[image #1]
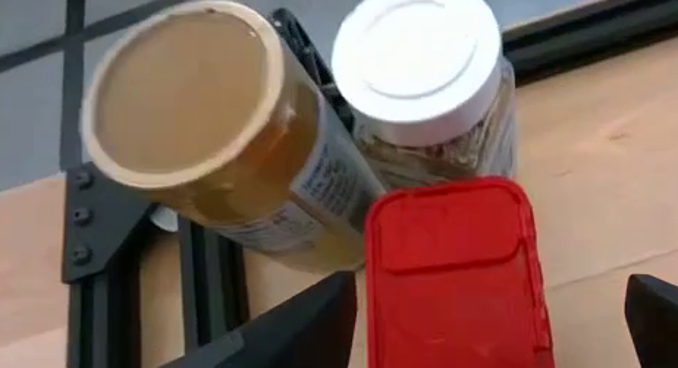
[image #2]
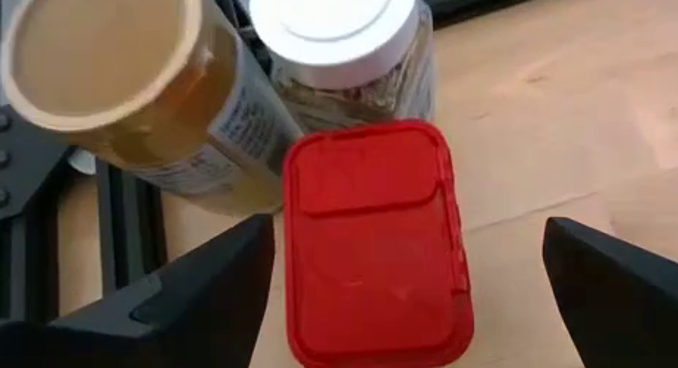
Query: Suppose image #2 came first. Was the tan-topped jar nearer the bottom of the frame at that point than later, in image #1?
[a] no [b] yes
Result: a
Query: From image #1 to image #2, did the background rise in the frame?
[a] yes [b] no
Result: a
